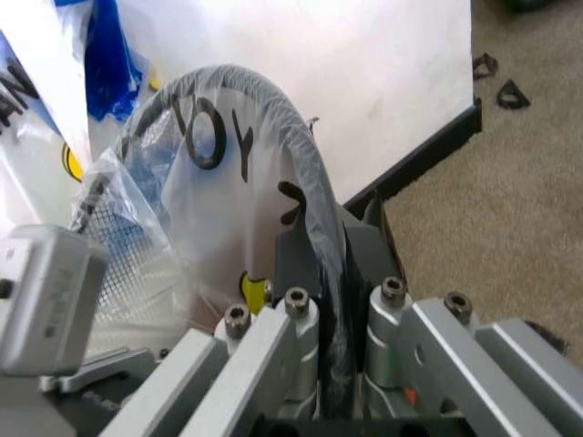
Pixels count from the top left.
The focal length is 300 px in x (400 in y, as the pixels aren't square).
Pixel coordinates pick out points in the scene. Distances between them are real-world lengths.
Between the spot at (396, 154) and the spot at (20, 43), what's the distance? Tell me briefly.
Around 51.8 centimetres.
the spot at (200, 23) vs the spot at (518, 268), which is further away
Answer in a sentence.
The spot at (518, 268) is further away.
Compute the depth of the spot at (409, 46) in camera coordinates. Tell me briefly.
Depth: 44.8 centimetres.
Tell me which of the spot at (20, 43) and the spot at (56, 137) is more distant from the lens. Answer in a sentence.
It's the spot at (56, 137).
